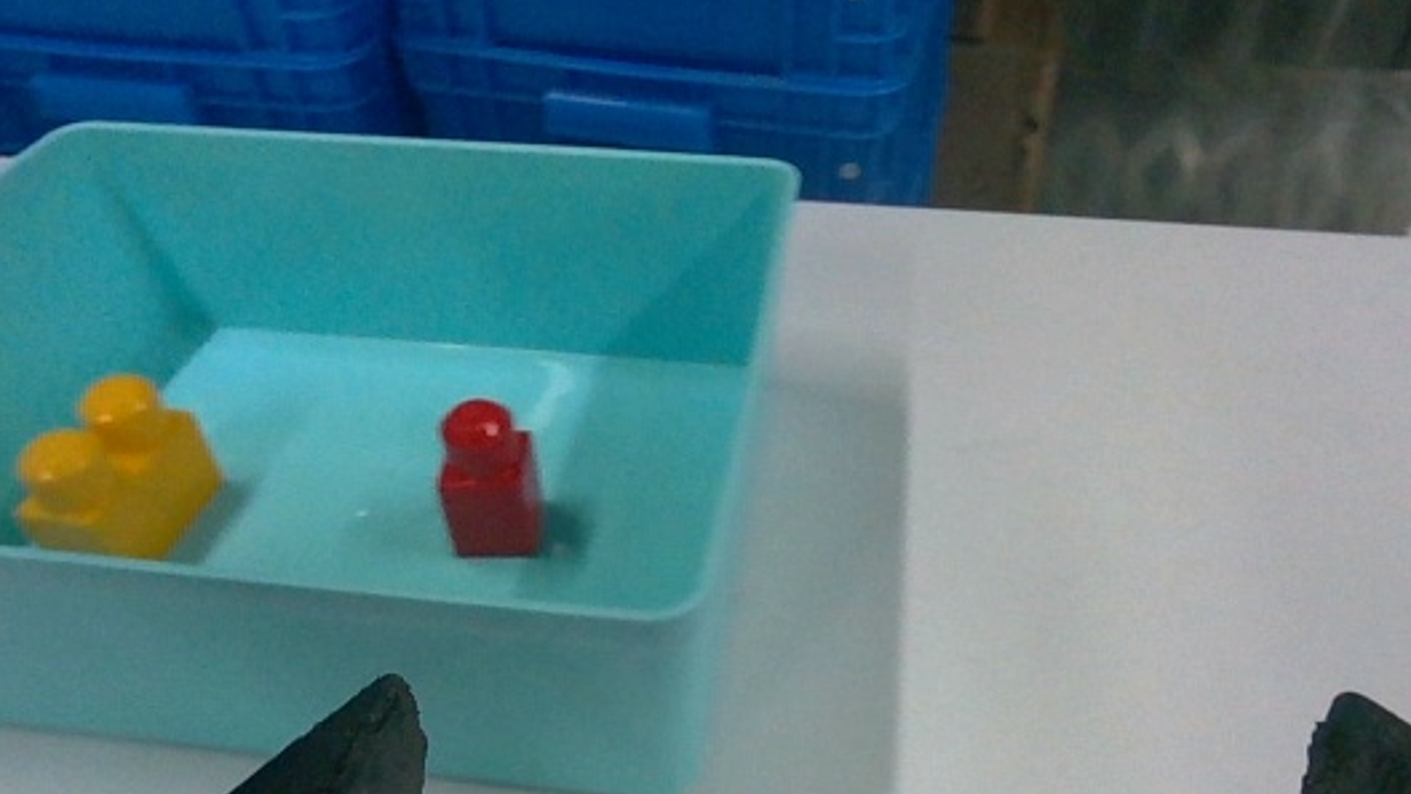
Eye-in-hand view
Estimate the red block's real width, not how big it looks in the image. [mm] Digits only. 34
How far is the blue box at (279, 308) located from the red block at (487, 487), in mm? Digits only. 192
